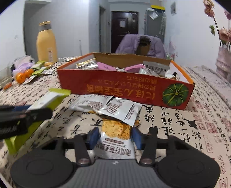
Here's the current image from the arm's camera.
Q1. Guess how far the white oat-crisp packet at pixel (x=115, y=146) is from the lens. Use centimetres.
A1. 12.3 cm

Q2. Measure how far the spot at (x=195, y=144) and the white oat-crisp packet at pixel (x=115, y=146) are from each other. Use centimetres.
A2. 14.3 cm

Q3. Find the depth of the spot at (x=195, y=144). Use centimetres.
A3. 14.1 cm

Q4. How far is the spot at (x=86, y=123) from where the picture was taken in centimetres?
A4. 18.7 cm

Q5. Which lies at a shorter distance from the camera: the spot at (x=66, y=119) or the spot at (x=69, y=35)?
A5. The spot at (x=66, y=119)

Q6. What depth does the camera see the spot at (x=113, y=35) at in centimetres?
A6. 395.6 cm

